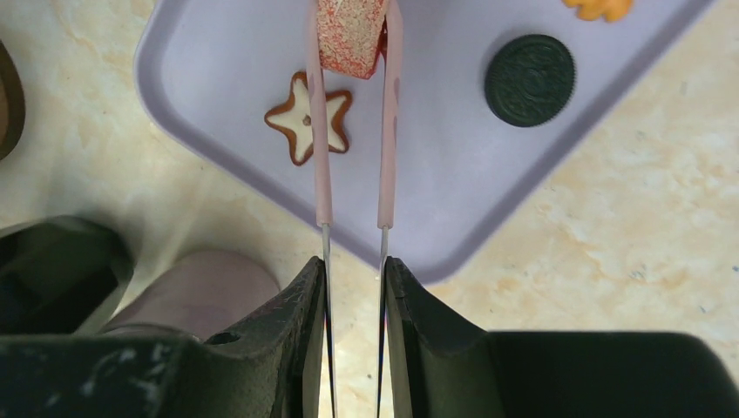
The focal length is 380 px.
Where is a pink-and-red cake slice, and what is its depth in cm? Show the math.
Location: (349, 25)
Endpoints: (318, 39), (380, 39)
Size in the image = 380 - 318 = 62 px
Real size: about 2.4 cm
Depth = focal length * real size / size in the image = 380 * 2.4 / 62 = 14.7 cm
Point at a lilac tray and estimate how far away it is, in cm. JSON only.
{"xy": [218, 52], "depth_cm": 20.3}
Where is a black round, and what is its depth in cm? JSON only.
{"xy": [530, 80], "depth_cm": 19.4}
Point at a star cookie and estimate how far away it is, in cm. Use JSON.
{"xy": [300, 117], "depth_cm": 20.5}
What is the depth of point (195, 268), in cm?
22.2
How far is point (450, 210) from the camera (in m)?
0.235
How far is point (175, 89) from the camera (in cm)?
21.1
